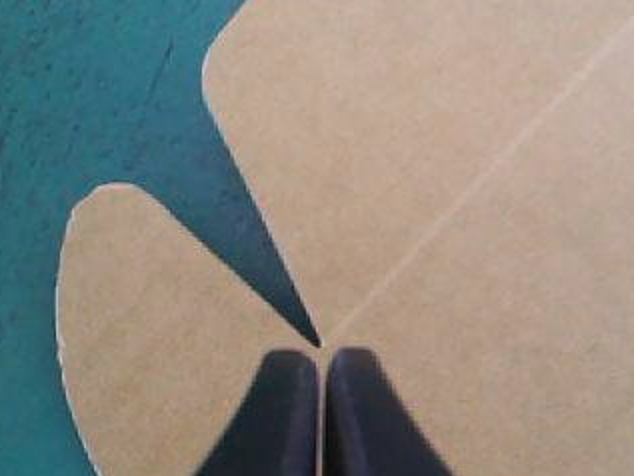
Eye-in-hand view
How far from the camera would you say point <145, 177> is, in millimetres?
374 mm
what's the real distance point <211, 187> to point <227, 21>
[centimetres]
6.6 cm
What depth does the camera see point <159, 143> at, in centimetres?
37.5 cm
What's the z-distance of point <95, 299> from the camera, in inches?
14.4 in
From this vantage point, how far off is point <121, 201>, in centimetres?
36.8 cm
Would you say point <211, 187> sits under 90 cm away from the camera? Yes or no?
Yes
